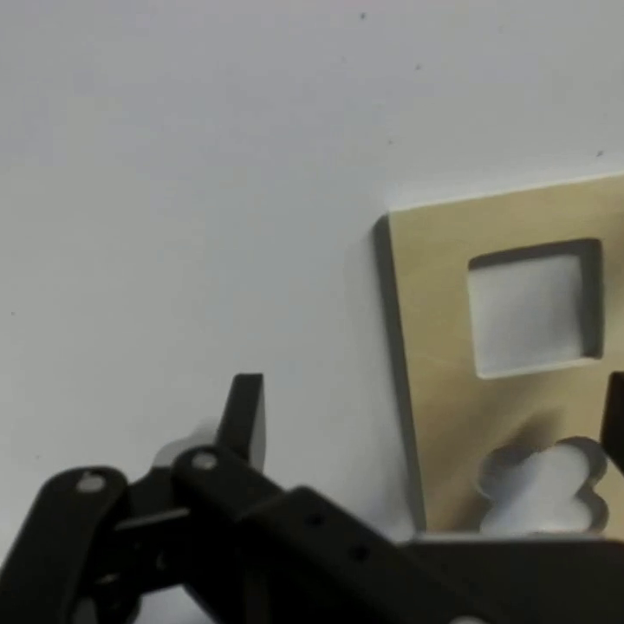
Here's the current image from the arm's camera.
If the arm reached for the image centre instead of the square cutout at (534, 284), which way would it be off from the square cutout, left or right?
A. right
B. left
B.

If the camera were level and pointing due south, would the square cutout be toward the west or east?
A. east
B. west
B.

